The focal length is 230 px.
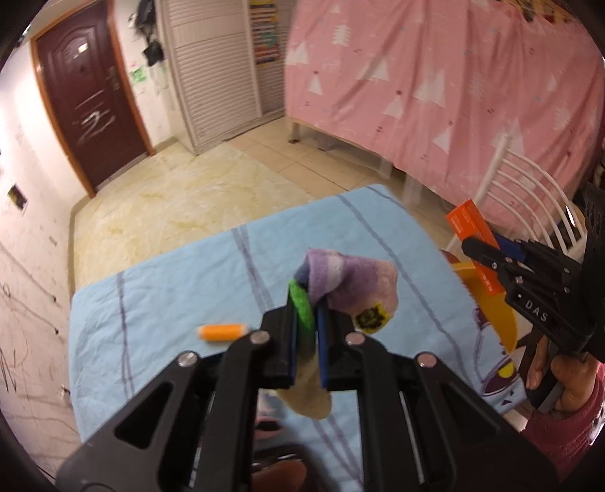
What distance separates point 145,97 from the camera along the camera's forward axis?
1569 mm

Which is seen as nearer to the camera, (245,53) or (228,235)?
(228,235)

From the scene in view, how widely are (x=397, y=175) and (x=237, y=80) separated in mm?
1618

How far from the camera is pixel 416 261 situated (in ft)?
0.92

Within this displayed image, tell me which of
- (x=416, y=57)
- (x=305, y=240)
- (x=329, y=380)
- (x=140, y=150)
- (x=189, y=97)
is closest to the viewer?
(x=329, y=380)

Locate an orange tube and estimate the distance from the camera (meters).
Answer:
[222,332], 0.218 meters

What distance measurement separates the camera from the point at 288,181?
158.6cm

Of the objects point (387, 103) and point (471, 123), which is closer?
point (471, 123)

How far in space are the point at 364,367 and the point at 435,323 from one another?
0.717 feet

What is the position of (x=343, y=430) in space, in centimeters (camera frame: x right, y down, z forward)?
(3.5, 18.0, 16.2)

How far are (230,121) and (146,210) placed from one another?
44.52 inches

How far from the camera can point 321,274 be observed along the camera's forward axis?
106 millimetres

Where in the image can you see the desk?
(151, 303)

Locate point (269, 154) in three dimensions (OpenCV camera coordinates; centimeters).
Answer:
(-29.8, -69.2, 181.1)

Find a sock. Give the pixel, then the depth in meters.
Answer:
(340,280), 0.108 meters

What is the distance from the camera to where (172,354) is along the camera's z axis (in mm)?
211

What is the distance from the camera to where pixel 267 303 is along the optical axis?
0.26m

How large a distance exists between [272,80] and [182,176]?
131.9 cm

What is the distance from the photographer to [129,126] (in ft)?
5.37

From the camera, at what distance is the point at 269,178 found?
63.65 inches
